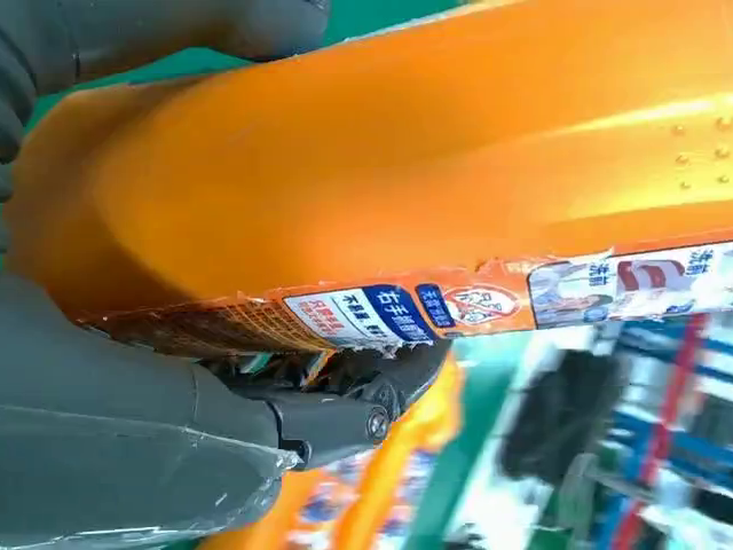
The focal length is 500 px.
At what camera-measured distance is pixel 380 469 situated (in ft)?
1.27

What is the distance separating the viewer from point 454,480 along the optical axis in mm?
671

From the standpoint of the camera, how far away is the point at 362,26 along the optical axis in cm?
34.9

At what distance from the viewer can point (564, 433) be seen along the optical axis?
32.91 inches

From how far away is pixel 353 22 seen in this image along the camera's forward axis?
13.47 inches

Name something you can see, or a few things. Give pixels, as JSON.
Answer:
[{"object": "bottle", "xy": [432, 196]}]
